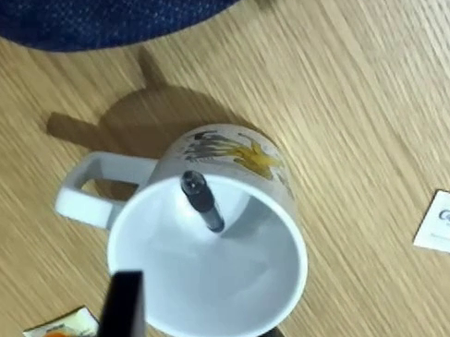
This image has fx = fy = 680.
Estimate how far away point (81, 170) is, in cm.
34.4
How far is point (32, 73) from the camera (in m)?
0.382
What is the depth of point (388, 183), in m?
0.386
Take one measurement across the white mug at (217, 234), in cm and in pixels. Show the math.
Physical size ≈ 9.4 cm
Edge pixels: (107, 262), (298, 215)
Size in the image = √((298 - 107)² + (262 - 215)²) = 197 px
